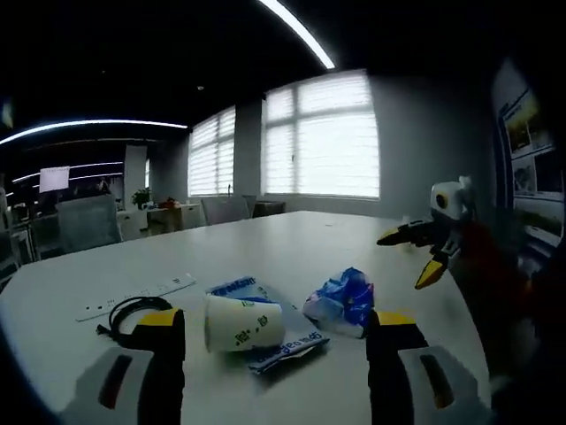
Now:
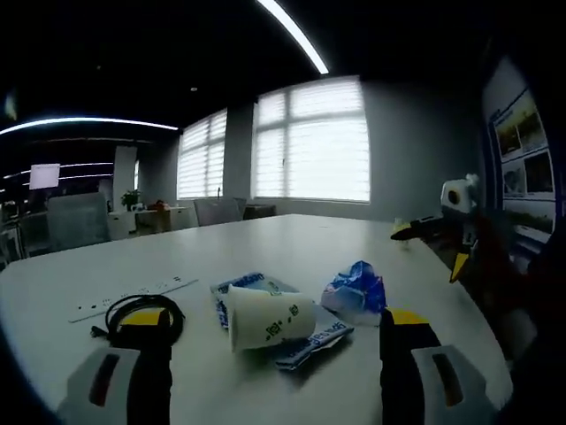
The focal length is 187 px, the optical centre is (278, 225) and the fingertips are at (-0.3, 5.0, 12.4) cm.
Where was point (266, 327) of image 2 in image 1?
[235, 334]
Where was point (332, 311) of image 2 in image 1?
[312, 319]
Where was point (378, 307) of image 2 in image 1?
[359, 319]
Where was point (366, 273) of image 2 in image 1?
[355, 280]
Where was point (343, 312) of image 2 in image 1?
[324, 322]
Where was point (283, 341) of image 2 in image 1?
[253, 347]
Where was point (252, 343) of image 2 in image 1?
[225, 346]
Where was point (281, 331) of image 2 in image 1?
[250, 339]
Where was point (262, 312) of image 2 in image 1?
[233, 321]
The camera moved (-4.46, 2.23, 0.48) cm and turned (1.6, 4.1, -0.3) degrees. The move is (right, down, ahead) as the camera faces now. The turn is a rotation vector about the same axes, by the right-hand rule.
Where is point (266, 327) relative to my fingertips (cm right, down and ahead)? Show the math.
In image 1: (235, 334)
Lens distortion: too large to triangulate
Estimated depth ≈ 15.3 cm
Right of the camera ≈ -1.1 cm
Down from the camera ≈ 9.3 cm
From the fingertips = (right, down, depth) - fingertips = (-1.1, 9.3, 15.3) - (-0.3, 5.0, 12.4) = (-0.8, 4.3, 2.9) cm
Between the fingers? no
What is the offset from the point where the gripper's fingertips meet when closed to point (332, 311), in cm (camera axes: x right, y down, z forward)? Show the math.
In image 1: (312, 319)
Lens distortion: small
Without the rotation = (312, 319) rotated by (-1.6, -4.1, 0.3) degrees = (298, 325)
Shift in x = 298 - 332 = -34 px
Pixels from centre = 298 - 278 = 20 px
Depth = (focal length × move right - pixels from centre × move ahead) / shift = (187 × (-4.46) - 20 × 0.48) / (-34) = (-834.02 - 9.6) / (-34) = -843.62 / (-34) = 24.8 cm
Right of the camera ≈ 7.9 cm
Down from the camera ≈ 12.6 cm
From the fingertips = (right, down, depth) - fingertips = (7.9, 12.6, 24.8) - (-0.3, 5.0, 12.4) = (8.2, 7.6, 12.4) cm
Between the fingers? no
